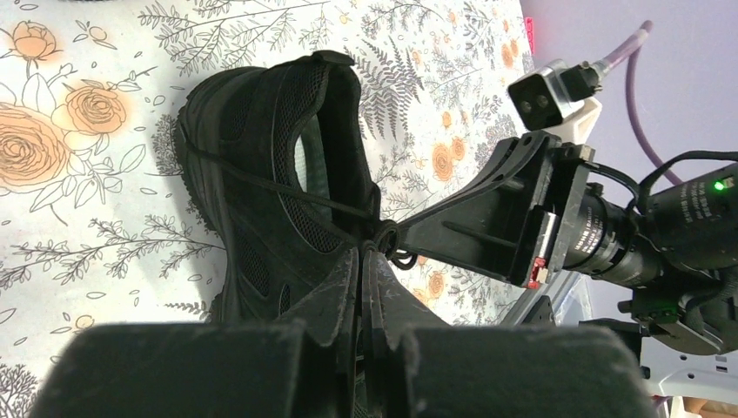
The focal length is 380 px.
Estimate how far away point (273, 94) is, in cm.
18.3
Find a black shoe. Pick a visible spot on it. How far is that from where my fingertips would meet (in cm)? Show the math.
Where the fingertips would meet: at (365, 260), depth ≈ 14.9 cm
Black shoe: at (254, 106), depth ≈ 18.9 cm
Forward = object depth - fingertip depth = 18.9 - 14.9 = 4.0 cm
Right of the fingertips ≈ -5.7 cm
Down from the fingertips ≈ -7.3 cm
Total distance = sqrt(forward^2 + right^2 + down^2) = sqrt(4.0^2 + (-5.7)^2 + (-7.3)^2) = 10.1 cm
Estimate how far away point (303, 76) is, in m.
0.177
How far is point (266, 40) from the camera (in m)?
0.286
